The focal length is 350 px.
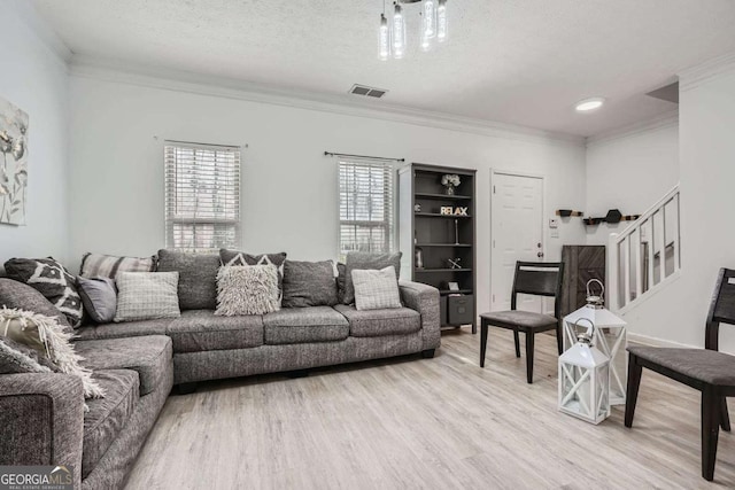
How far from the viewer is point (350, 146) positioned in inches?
153

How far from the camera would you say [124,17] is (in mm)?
2451

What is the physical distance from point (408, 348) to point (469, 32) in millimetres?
2581

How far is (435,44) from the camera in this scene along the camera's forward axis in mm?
2771

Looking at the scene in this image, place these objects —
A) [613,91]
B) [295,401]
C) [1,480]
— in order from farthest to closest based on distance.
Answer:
[613,91]
[295,401]
[1,480]

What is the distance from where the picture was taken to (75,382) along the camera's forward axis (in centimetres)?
110

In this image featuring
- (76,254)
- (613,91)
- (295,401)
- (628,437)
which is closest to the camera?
(628,437)

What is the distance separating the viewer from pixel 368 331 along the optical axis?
9.39 feet

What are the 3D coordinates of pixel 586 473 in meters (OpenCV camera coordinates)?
(0.98, 1.03, 1.55)

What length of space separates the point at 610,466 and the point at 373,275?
2057 millimetres

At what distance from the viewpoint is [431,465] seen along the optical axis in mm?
1620

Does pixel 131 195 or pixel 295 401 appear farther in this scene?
pixel 131 195

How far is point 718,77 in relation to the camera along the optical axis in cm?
310

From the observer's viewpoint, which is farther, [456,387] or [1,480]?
[456,387]

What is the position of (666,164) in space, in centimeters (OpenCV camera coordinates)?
(379, -102, 438)

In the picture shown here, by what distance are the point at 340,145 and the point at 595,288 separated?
13.3 feet

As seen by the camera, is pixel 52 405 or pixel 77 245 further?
pixel 77 245

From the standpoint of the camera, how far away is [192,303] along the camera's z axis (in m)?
2.86

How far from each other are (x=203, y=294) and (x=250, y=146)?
156 centimetres

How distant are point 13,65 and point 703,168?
552 cm

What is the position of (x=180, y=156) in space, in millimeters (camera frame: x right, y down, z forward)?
(-1781, -844, 3295)

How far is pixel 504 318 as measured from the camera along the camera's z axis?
2.78 meters

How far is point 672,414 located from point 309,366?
7.82 feet
